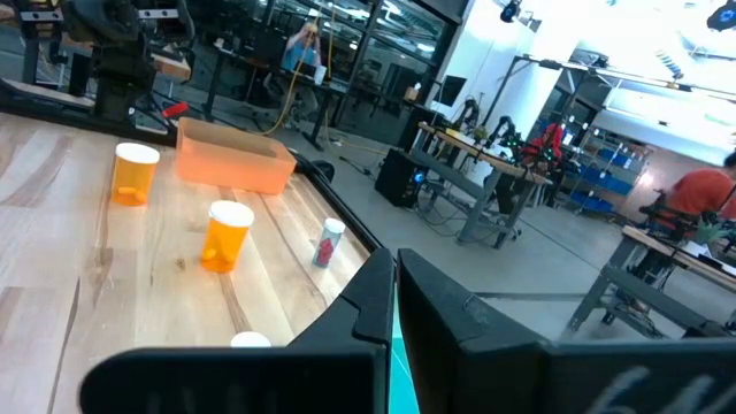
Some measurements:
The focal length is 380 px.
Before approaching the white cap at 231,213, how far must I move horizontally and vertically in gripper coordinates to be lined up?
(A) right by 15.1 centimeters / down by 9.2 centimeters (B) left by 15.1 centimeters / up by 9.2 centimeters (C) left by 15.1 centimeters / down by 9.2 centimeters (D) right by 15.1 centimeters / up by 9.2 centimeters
(C)
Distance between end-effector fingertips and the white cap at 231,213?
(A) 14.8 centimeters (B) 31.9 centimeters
(B)
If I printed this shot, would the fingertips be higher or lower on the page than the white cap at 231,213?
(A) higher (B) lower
(B)
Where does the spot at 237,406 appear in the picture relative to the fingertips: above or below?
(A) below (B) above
(A)
